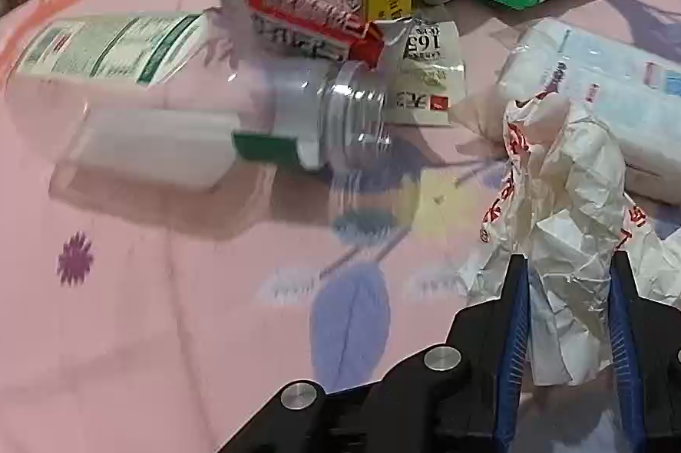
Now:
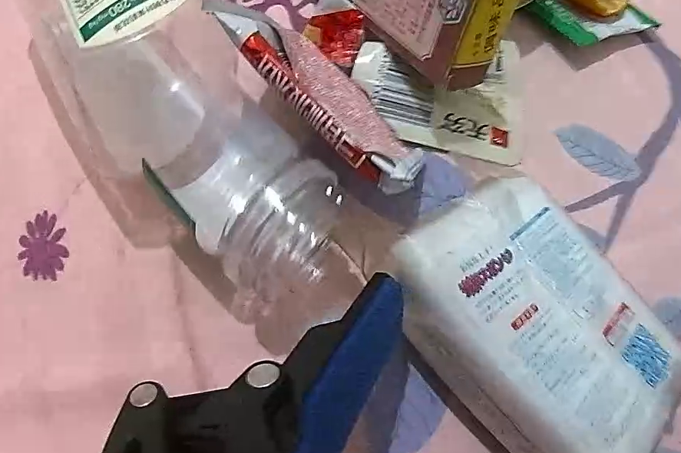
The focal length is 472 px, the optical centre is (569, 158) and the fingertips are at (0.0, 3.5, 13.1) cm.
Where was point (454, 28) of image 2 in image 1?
[359, 13]
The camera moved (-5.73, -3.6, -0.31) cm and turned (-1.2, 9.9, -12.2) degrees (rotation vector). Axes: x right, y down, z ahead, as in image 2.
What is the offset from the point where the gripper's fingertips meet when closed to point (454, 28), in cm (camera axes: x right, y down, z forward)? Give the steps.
Same point in image 1: (359, 13)
Lens distortion: too large to triangulate
Depth by eye ≈ 15.5 cm
Right of the camera ≈ -4.0 cm
Down from the camera ≈ -4.5 cm
Offset = (right, down, depth) - fingertips = (-4.0, -4.5, 15.5) - (0.0, 3.5, 13.1) = (-4.0, -8.0, 2.4) cm
If I closed now, would that point be between the fingertips? no
